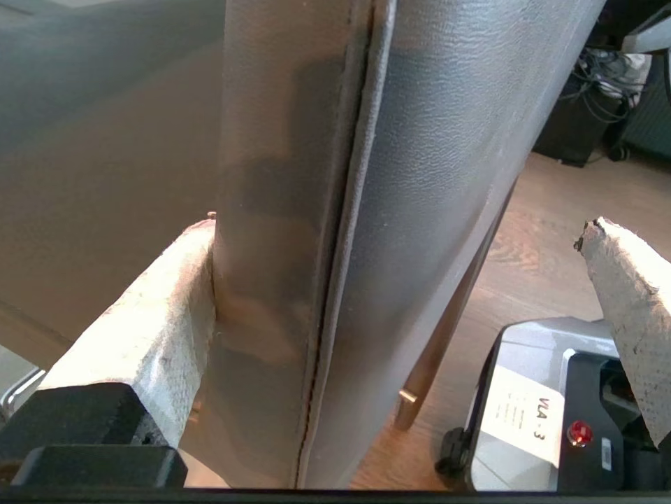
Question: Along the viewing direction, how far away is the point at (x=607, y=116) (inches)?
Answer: about 49.3 in

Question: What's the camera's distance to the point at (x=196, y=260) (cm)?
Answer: about 11.4 cm

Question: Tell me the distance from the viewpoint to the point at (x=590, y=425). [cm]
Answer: about 50.6 cm

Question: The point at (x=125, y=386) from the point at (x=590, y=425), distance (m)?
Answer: about 0.573 m

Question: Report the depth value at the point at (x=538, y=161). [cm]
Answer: about 140.1 cm

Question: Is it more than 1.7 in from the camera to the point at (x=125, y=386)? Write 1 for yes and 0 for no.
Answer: 1

